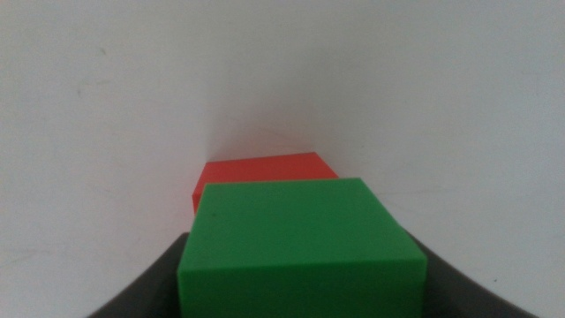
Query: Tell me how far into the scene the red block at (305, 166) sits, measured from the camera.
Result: 17.0 centimetres.
